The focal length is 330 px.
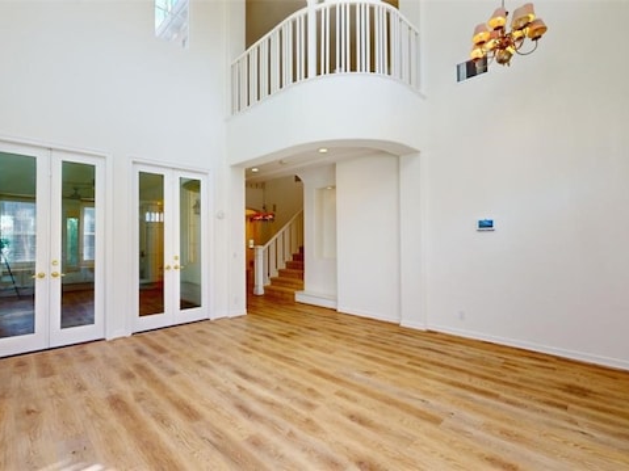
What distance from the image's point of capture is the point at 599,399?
3.21 meters

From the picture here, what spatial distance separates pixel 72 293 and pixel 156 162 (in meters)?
2.17

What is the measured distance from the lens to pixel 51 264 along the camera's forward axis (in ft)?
12.5

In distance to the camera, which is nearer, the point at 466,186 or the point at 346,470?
the point at 346,470

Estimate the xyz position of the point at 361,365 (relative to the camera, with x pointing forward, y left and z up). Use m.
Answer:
(3.74, -0.49, -1.42)

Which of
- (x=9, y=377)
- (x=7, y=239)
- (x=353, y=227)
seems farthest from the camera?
(x=353, y=227)

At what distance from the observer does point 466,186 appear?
498cm

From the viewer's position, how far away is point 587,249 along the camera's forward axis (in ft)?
13.7

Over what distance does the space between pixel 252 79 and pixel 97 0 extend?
237 centimetres

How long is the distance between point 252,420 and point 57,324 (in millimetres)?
3099

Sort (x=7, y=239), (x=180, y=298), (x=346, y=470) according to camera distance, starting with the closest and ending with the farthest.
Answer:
(x=346, y=470) < (x=7, y=239) < (x=180, y=298)

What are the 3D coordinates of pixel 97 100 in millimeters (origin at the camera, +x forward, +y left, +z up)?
(4191, 2958, 1843)

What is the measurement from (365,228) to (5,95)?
544cm

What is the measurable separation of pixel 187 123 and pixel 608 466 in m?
5.80

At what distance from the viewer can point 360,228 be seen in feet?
20.4

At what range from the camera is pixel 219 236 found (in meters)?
5.64

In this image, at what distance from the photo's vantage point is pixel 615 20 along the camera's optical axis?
403 centimetres

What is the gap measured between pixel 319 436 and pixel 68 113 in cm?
466

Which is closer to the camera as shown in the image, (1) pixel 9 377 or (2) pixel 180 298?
(1) pixel 9 377

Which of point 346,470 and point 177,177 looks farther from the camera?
point 177,177

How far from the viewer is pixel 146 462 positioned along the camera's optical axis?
1965 mm

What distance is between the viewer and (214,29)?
5.64 m

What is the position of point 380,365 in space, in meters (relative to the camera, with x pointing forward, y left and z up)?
(3.76, -0.69, -1.42)
